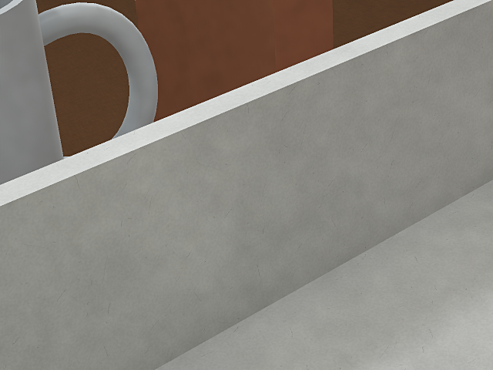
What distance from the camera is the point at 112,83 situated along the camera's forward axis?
99.43 inches

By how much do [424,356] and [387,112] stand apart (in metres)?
0.077

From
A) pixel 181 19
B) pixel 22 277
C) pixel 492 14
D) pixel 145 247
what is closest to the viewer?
pixel 22 277

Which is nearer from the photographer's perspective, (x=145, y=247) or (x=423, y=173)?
(x=145, y=247)

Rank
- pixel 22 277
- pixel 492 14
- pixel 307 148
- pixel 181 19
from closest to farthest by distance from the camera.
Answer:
pixel 22 277, pixel 307 148, pixel 492 14, pixel 181 19

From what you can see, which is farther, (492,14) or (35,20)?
(492,14)

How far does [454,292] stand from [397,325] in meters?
0.025

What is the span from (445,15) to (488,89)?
0.039 metres

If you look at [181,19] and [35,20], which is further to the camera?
[181,19]

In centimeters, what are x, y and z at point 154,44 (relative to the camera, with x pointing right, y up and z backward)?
(-15.6, 23.9, -170.6)

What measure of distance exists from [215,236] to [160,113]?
4.957ft

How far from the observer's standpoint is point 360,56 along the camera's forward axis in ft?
0.975

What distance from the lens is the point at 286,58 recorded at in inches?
51.36

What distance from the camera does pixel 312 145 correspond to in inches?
11.75

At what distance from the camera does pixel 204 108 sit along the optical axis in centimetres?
27.3

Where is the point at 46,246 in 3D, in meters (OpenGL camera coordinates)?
(-0.050, -0.015, -0.249)

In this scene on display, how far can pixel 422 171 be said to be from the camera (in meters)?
0.339

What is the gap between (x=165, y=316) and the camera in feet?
0.937

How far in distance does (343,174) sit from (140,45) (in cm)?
8.2

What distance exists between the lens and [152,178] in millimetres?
263

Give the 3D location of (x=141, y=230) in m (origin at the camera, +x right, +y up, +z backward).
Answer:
(-0.028, -0.012, -0.267)

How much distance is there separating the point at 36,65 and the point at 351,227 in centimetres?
11.2

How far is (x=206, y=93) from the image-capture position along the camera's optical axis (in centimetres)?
155.1
